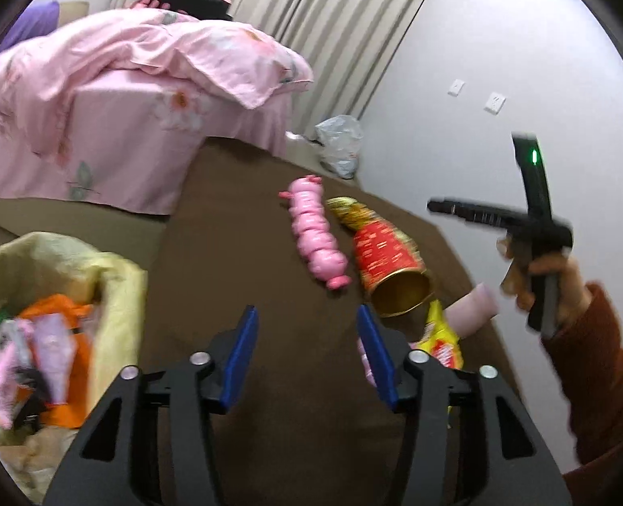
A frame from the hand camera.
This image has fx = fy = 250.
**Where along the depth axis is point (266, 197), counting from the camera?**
around 0.275 metres

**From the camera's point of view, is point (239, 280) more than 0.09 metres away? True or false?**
true

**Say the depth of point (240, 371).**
around 0.078 metres

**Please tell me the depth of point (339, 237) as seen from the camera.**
around 0.293 metres

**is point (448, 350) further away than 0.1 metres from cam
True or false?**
true

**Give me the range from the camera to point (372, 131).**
around 1.678 metres

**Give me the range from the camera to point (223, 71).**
around 0.253 metres

